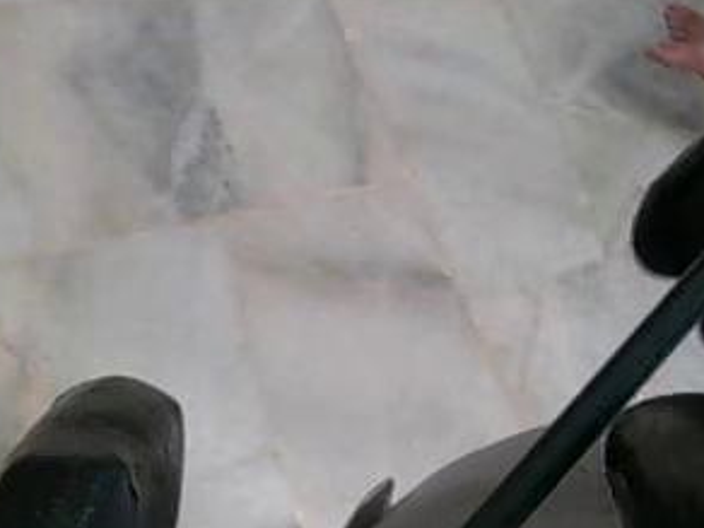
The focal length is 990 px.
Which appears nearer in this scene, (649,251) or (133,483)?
(133,483)

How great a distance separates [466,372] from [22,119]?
474 mm

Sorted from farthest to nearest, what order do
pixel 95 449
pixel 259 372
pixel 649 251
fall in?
1. pixel 259 372
2. pixel 649 251
3. pixel 95 449

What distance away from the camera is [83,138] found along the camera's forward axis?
0.892 metres

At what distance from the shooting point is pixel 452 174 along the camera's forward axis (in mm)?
1063

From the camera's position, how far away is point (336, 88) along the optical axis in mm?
1046

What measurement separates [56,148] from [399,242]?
1.114ft

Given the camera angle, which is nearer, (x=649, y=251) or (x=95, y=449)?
(x=95, y=449)

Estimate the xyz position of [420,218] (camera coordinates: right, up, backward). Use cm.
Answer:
(7.0, 4.6, -101.8)

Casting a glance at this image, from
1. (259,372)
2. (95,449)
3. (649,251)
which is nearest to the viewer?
(95,449)

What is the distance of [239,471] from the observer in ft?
2.660

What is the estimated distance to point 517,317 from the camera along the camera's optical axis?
3.339ft

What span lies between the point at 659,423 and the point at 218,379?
764mm

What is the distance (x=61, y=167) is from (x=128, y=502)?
0.840 m

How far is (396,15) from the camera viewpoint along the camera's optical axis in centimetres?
113.3

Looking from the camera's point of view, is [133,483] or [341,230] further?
[341,230]

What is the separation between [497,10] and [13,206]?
648 millimetres

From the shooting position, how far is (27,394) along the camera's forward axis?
30.14 inches

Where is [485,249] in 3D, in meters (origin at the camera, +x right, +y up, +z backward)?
(0.139, 0.014, -1.039)

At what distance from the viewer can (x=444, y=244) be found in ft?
3.340

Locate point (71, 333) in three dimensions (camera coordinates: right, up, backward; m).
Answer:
(-0.232, -0.058, -0.804)

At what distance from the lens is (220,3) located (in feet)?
3.374
